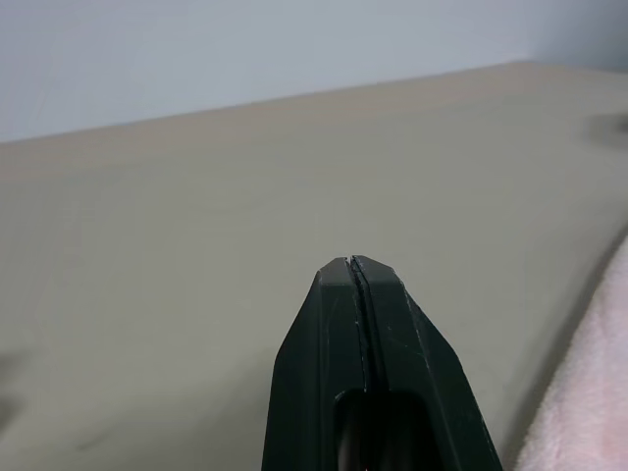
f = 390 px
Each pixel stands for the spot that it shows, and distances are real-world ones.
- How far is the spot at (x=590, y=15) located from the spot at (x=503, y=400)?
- 103 cm.
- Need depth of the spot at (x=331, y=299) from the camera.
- 7 cm.
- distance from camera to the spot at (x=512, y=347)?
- 17 cm.
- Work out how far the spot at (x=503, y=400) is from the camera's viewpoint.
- 15 cm.
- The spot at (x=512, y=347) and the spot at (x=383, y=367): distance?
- 14 cm.
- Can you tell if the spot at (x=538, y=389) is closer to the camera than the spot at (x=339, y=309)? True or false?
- False.
